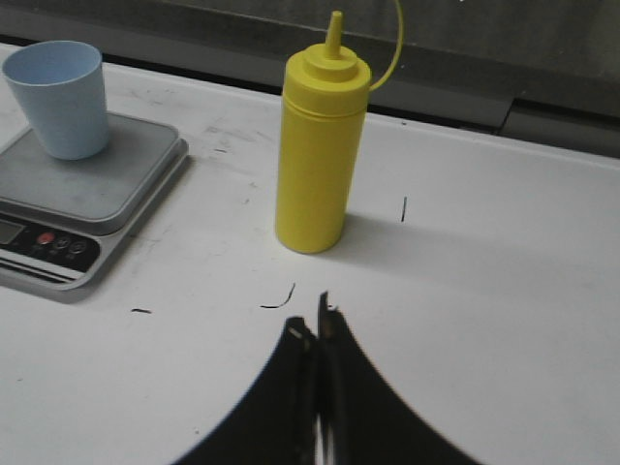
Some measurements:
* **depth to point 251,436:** 0.067 meters
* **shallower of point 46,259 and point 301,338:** point 301,338
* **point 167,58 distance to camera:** 0.619 meters
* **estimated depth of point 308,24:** 0.544 meters
